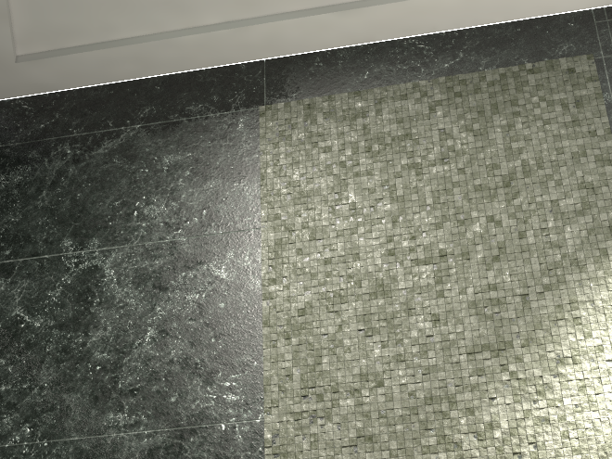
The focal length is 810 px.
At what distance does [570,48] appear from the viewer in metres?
2.41

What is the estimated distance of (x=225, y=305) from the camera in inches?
91.7

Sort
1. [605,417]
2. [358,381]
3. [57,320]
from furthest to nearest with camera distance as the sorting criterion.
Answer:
[57,320] > [358,381] > [605,417]

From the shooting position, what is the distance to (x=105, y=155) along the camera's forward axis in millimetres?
2657

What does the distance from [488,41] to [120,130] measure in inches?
47.7

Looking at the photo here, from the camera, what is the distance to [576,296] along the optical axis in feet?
6.83

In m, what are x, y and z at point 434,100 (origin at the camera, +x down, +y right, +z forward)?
(-0.39, 0.39, 2.44)

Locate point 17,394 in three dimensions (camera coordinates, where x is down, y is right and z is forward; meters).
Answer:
(0.47, -0.81, 2.37)

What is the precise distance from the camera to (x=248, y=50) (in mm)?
2629

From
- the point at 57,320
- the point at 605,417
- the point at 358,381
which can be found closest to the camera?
the point at 605,417

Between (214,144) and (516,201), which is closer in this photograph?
(516,201)

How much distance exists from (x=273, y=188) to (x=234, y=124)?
0.92 feet

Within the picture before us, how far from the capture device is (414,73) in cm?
250

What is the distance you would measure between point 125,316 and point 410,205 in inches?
34.7

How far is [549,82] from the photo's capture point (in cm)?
237

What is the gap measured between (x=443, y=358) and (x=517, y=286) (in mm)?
281

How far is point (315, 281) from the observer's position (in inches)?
90.1

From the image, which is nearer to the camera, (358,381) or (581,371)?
(581,371)

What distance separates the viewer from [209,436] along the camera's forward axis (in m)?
2.18

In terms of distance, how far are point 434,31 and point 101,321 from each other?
1.34 meters

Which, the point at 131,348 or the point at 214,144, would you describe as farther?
the point at 214,144

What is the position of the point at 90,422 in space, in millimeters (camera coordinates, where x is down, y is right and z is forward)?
(529, -587, 2281)

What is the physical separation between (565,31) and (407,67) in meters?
0.50
